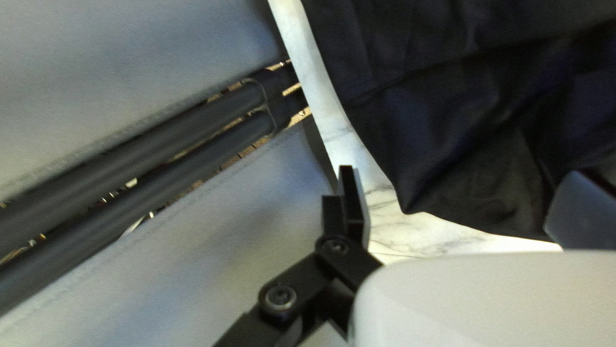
In this image, the depth of the t-shirt located at x=474, y=129 is roughly 19.8cm.
The distance from the camera to the surface at x=225, y=298 is 24.7cm.
Between the surface at x=211, y=152 and the surface at x=38, y=179, the nearer to the camera turns out to be the surface at x=38, y=179.
The photo places the surface at x=355, y=150 at a depth of 26.7cm.
The distance from the surface at x=407, y=166 to the t-shirt located at x=474, y=129 is 4.3cm.
A straight line from the surface at x=355, y=150 to the surface at x=38, y=179 would be 19.5cm long.
In the comparison between the surface at x=255, y=132 and the surface at x=407, y=166, the closer to the camera is the surface at x=407, y=166.
From where the picture was taken, the surface at x=414, y=141 is about 21.5cm away.
